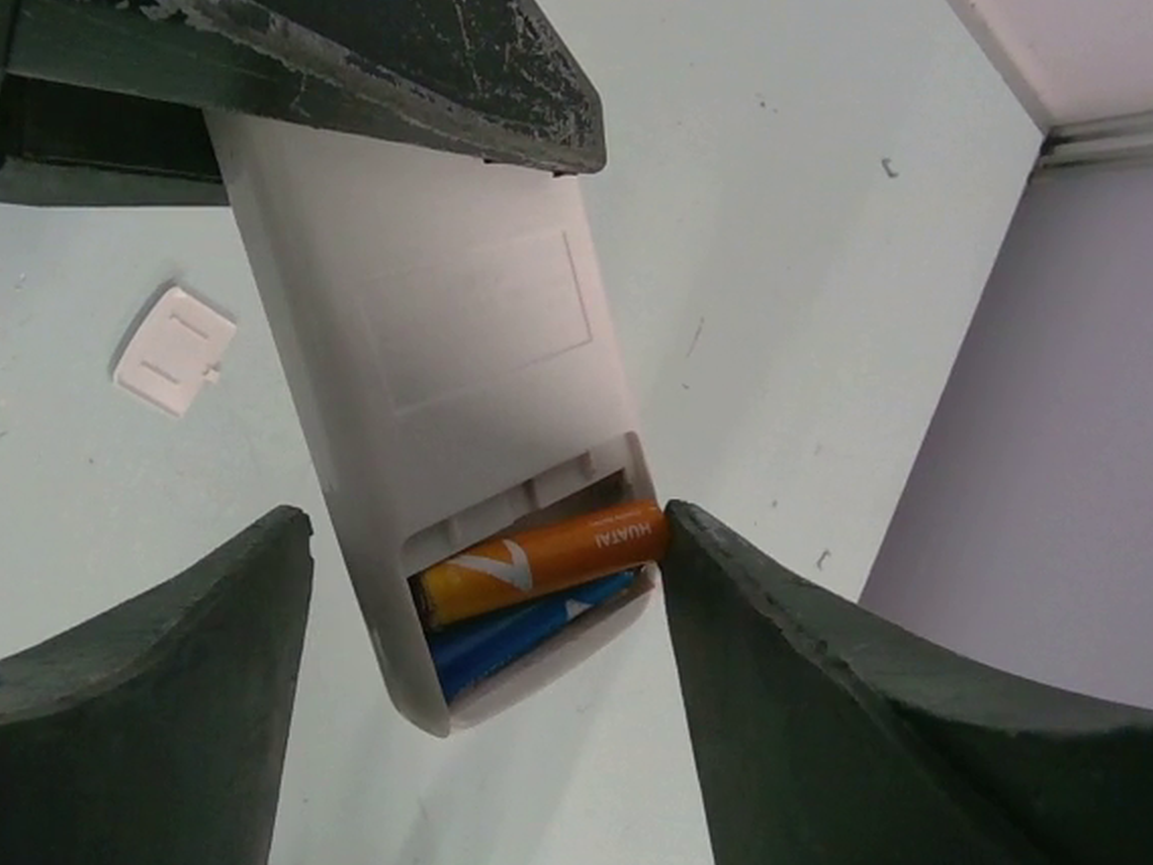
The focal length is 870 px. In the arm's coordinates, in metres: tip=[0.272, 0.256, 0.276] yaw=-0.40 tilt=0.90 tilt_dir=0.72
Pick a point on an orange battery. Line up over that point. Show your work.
Orange battery: pixel (541, 560)
Spot straight below the gripper: (483, 521)
Offset right in the picture ≈ -0.002 m
Offset up in the picture ≈ -0.001 m
Picture right, in the arm's axes = (cos(yaw), sin(yaw)) = (cos(-0.40), sin(-0.40)) = (0.921, -0.389)
Picture up, in the arm's axes = (-sin(yaw), cos(yaw)) = (0.389, 0.921)
Move = offset right · picture right + offset up · picture up = -0.002 · (0.921, -0.389) + (-0.001) · (0.389, 0.921) = (-0.002, 0.000) m
Goal = tip + move = (0.272, 0.256) + (-0.002, 0.000) = (0.270, 0.256) m
Distance to move = √((-0.002)² + 0.000²) = 0.002 m
Lined up before moving (within 0.02 m)? 0.002 < 0.02, so yes
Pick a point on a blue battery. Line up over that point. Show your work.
Blue battery: pixel (494, 639)
Spot straight below the gripper: (483, 521)
Offset right in the picture ≈ -0.008 m
Offset up in the picture ≈ -0.013 m
Picture right, in the arm's axes = (cos(yaw), sin(yaw)) = (cos(-0.40), sin(-0.40)) = (0.921, -0.389)
Picture up, in the arm's axes = (-sin(yaw), cos(yaw)) = (0.389, 0.921)
Move = offset right · picture right + offset up · picture up = -0.008 · (0.921, -0.389) + (-0.013) · (0.389, 0.921) = (-0.012, -0.009) m
Goal = tip + move = (0.272, 0.256) + (-0.012, -0.009) = (0.260, 0.247) m
Distance to move = √((-0.012)² + (-0.009)²) = 0.015 m
Lined up before moving (within 0.02 m)? 0.015 < 0.02, so yes
